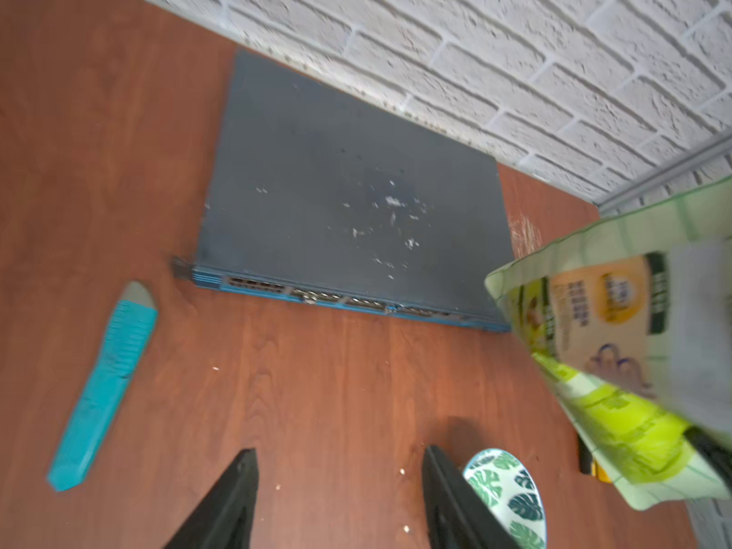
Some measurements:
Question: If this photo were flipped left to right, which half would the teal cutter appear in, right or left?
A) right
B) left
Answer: A

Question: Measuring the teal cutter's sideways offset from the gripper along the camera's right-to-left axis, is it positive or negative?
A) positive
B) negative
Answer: A

